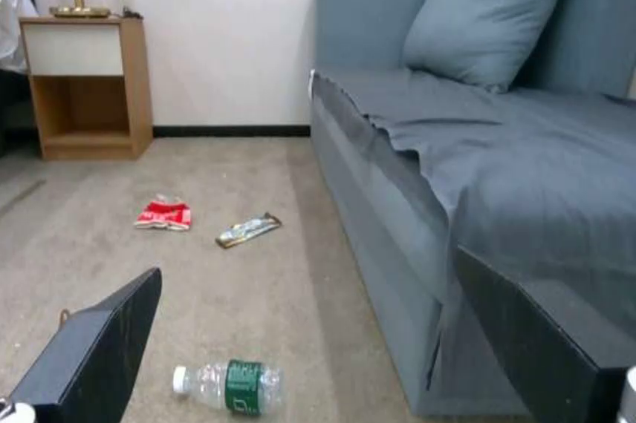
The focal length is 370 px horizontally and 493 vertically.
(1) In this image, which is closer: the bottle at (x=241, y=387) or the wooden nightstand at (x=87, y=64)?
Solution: The bottle is closer.
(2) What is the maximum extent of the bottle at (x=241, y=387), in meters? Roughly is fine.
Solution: It's about 0.18 meters long.
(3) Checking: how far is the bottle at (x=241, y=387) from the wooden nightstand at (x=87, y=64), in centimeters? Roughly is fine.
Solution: They're about 134 centimeters apart.
